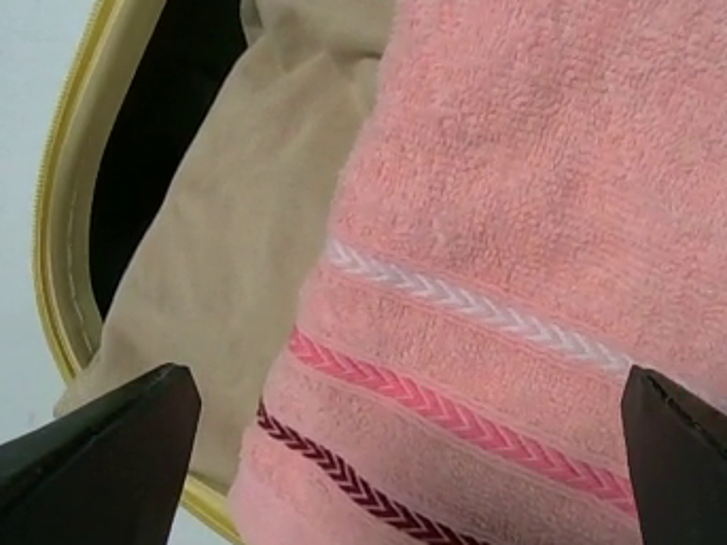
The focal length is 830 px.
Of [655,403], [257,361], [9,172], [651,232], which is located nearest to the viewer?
[655,403]

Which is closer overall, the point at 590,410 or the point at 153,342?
the point at 590,410

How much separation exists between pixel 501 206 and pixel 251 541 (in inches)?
4.73

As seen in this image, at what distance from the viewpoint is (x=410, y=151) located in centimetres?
20.3

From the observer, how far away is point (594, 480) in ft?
0.624

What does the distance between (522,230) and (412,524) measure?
0.079 meters

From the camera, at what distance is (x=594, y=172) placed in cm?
18.9

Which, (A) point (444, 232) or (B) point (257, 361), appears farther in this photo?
(B) point (257, 361)

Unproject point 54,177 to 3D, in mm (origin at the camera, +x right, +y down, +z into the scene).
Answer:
(-104, -32, 293)

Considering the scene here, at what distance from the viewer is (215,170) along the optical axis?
28.1 centimetres

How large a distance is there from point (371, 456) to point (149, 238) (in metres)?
0.116

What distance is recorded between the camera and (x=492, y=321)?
0.202 metres

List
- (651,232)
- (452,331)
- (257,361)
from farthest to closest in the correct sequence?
(257,361)
(452,331)
(651,232)

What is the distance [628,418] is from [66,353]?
0.678ft

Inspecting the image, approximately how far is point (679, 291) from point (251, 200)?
5.61 inches

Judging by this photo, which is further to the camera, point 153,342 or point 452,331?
point 153,342

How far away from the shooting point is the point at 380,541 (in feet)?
0.691

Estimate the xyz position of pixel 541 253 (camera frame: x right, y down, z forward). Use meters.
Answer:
(0.043, -0.004, 0.195)

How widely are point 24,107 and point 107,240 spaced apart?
190 mm

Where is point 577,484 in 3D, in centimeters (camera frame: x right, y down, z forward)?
(5.1, 5.0, 19.1)

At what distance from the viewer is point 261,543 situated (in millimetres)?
235

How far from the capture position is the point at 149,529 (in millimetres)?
129

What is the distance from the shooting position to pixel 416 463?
207mm
